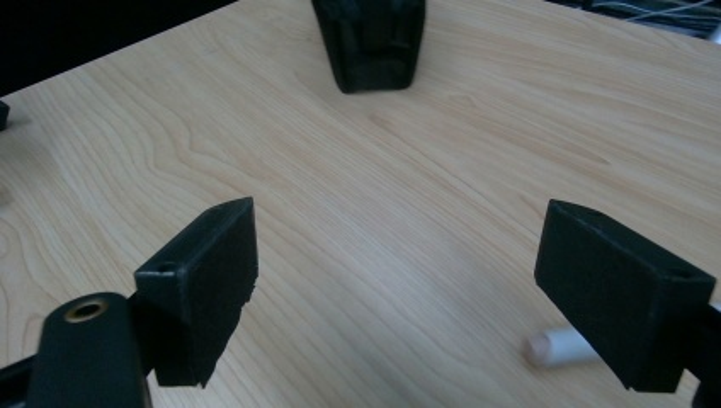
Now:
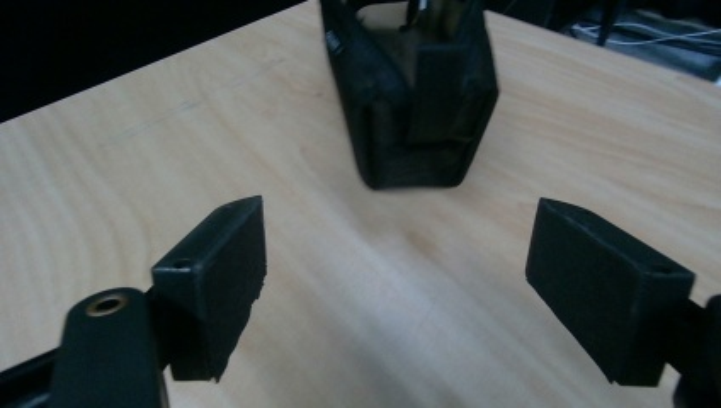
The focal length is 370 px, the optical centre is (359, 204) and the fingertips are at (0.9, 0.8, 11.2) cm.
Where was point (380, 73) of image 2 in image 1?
[342, 1]
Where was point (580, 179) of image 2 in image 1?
[497, 81]
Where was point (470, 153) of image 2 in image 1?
[412, 61]
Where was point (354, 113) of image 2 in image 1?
[327, 28]
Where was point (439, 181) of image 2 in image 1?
[395, 85]
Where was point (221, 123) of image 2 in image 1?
[235, 61]
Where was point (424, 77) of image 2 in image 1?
[369, 2]
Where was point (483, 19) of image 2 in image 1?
out of view
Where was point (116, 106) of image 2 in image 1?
[154, 54]
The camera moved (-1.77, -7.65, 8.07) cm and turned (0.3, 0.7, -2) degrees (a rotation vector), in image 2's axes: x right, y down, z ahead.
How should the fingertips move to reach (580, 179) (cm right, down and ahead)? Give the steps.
In image 1: (497, 81)
Lens distortion: small
Without the rotation = (497, 81) rotated by (-0.3, -0.7, 2) degrees = (496, 88)
Parallax in y = 88 - 179 = -91 px
Pixels from centre = 88 - 204 = -116 px
Depth = (focal length * move down - pixels from centre * move ahead) / parallax = (370 * (-7.65) - (-116) * 8.07) / (-91) = (-2830.5 - (-936.12)) / (-91) = -1894.38 / (-91) = 20.8 cm
Right of the camera: about 12.6 cm
Down from the camera: about -1.4 cm
From the fingertips = (right, down, depth) - fingertips = (12.6, -1.4, 20.8) - (0.9, 0.8, 11.2) = (11.7, -2.2, 9.6) cm
Between the fingers? no
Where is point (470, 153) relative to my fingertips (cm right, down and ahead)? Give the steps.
In image 1: (412, 61)
Lens distortion: small
Without the rotation = (412, 61) rotated by (-0.3, -0.7, 2) degrees = (412, 65)
Parallax in y = 65 - 153 = -88 px
Pixels from centre = 65 - 204 = -139 px
Depth = (focal length * move down - pixels from centre * move ahead) / parallax = (370 * (-7.65) - (-139) * 8.07) / (-88) = (-2830.5 - (-1121.73)) / (-88) = -1708.77 / (-88) = 19.4 cm
Right of the camera = (x - centre x) * depth / focal length = (470 - 359) * 19.4 / 370 = 5.8 cm
Down from the camera = (y - centre y) * depth / focal length = (153 - 204) * 19.4 / 370 = -2.7 cm
From the fingertips = (right, down, depth) - fingertips = (5.8, -2.7, 19.4) - (0.9, 0.8, 11.2) = (4.9, -3.5, 8.2) cm
Between the fingers? no
